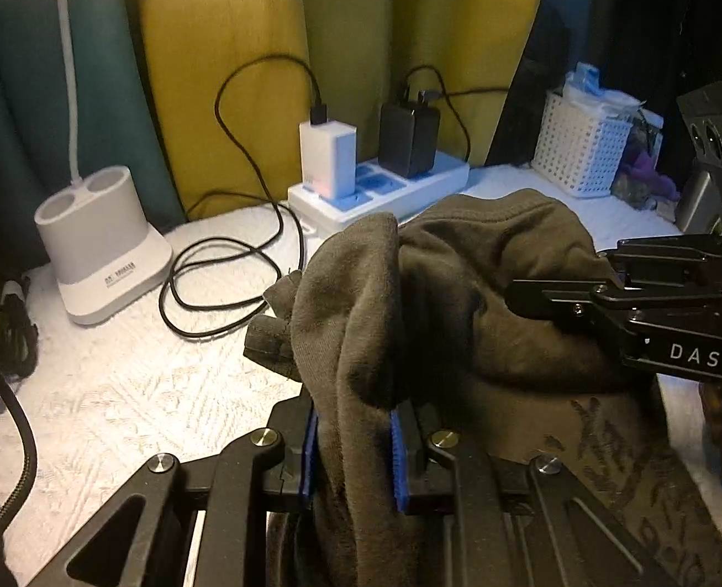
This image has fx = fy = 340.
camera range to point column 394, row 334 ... 3.7 in
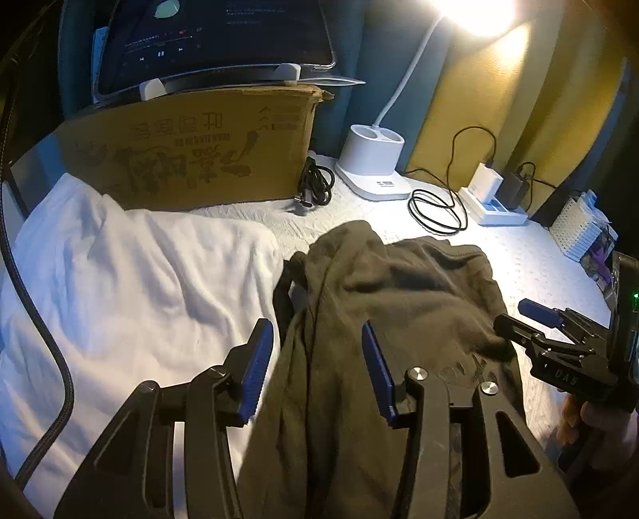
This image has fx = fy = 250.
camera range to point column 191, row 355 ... 5.3 in
